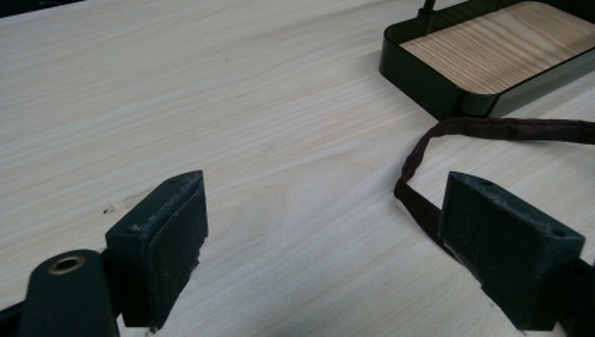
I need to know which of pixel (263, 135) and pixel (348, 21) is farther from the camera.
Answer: pixel (348, 21)
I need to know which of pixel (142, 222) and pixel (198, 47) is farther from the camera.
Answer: pixel (198, 47)
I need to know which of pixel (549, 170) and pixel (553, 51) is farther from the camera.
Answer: pixel (553, 51)
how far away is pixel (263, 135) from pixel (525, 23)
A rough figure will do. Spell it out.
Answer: two hundred sixty millimetres
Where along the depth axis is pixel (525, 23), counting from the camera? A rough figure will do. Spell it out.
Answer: two hundred seventy-one millimetres
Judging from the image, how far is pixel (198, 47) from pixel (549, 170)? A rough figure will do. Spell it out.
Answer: two hundred eighty-five millimetres
